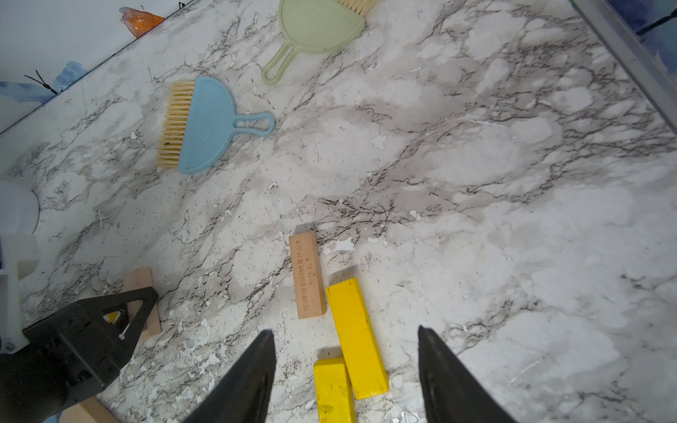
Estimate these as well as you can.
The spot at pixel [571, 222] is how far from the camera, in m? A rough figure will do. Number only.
0.20
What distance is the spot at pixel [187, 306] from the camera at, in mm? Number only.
270
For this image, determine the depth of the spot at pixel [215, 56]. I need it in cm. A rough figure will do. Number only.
32
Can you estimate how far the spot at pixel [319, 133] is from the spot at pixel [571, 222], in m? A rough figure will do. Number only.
0.25
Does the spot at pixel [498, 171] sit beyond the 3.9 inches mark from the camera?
Yes.
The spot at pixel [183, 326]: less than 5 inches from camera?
No.
